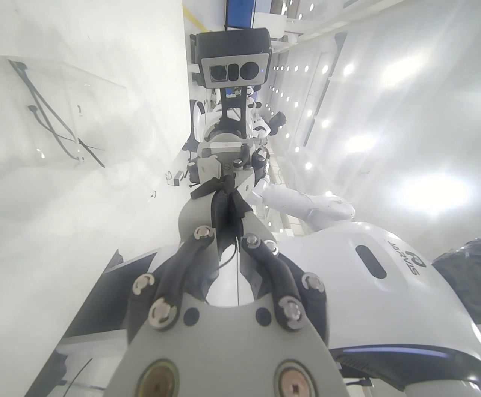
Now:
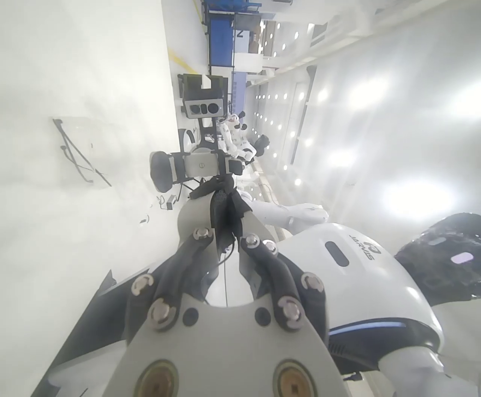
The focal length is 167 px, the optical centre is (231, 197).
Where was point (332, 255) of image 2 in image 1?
[365, 263]
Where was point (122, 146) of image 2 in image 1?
[121, 113]
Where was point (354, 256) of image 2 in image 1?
[394, 268]
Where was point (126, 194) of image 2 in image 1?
[128, 174]
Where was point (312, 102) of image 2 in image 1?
[335, 77]
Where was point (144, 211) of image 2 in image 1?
[146, 194]
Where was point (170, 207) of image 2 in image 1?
[177, 184]
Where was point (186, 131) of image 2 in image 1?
[197, 102]
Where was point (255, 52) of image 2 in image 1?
[278, 12]
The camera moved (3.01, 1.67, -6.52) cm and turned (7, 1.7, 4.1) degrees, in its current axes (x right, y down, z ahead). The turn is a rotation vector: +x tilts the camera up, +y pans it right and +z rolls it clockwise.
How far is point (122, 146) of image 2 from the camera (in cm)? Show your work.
Match in image 1: (121, 113)
Lens distortion: small
Corrected for the turn = (121, 113) rotated by (-7, -1.7, -4.1) degrees = (115, 144)
Disparity in x = 115 - 122 = -7 px, too small to triangulate
Estimated depth: about 35.5 cm
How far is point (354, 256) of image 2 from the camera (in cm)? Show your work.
Match in image 1: (394, 268)
Lens distortion: small
Corrected for the turn = (394, 268) rotated by (-7, -1.7, -4.1) degrees = (399, 279)
Disparity in x = 399 - 354 = 45 px
Pixels from centre = 399 - 231 = 168 px
Depth = (focal length * move right - pixels from centre * move ahead) / disparity = (167 * 3.01 - 168 * (-6.52)) / 45 = (502.67 - (-1095.36)) / 45 = 1598.03 / 45 = 35.5 cm
